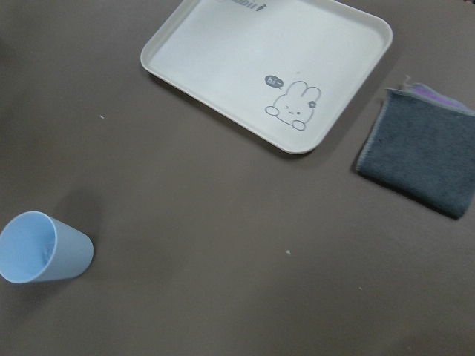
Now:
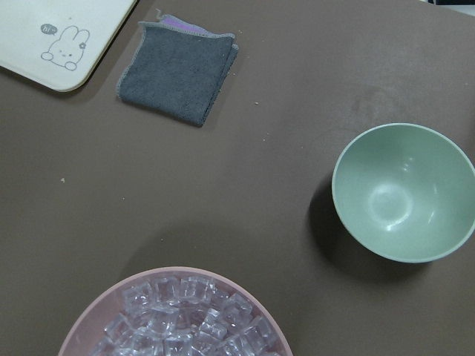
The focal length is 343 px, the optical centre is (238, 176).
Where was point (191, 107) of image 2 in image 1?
[453, 197]
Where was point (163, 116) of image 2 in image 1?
[410, 198]
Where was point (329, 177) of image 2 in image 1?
out of view
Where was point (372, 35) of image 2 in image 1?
out of view
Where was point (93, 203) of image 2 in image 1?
[326, 288]
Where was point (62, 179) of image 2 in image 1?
[288, 251]
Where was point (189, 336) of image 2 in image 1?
out of view
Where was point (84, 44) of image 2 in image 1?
[314, 102]
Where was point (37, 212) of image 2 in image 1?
[260, 284]
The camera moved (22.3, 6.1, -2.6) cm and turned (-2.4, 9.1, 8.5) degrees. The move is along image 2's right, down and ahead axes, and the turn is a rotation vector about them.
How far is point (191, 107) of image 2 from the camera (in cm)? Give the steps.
Same point in image 1: (453, 197)
Lens distortion: small
Corrected for the turn = (453, 197) rotated by (2.4, -9.1, -8.5) degrees = (383, 156)
Parallax in x = 383 − 191 = 192 px
Pixels from centre = 383 − 238 = 145 px
Depth = (focal length × move right − pixels from centre × move ahead) ÷ parallax = (343 × 22.3 − 145 × (-2.6)) ÷ 192 = (7648.9 − (-377)) ÷ 192 = 8025.9 ÷ 192 = 41.8 cm
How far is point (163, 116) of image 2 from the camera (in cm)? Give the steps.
Same point in image 1: (410, 198)
Lens distortion: small
Corrected for the turn = (410, 198) rotated by (2.4, -9.1, -8.5) degrees = (347, 163)
Parallax in x = 347 − 163 = 184 px
Pixels from centre = 347 − 238 = 109 px
Depth = (focal length × move right − pixels from centre × move ahead) ÷ parallax = (343 × 22.3 − 109 × (-2.6)) ÷ 184 = (7648.9 − (-283.4)) ÷ 184 = 7932.3 ÷ 184 = 43.1 cm
